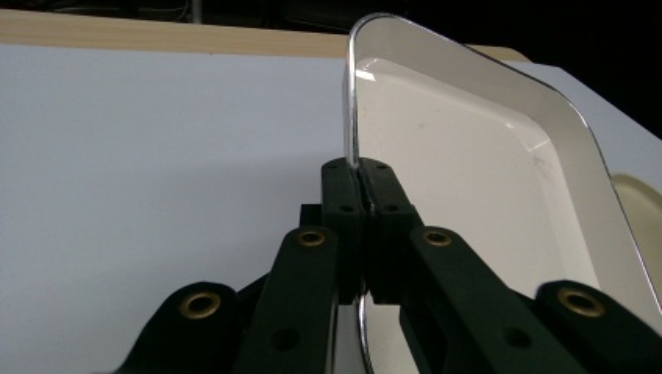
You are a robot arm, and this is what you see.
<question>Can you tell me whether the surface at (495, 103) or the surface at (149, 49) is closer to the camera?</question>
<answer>The surface at (495, 103).</answer>
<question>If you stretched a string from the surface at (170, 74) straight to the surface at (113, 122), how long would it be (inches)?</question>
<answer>3.0in.</answer>
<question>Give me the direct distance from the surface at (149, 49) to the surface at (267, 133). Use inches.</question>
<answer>6.6in.</answer>
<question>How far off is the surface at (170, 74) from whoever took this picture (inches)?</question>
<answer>11.6in.</answer>
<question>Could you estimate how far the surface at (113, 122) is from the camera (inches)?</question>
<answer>9.5in.</answer>
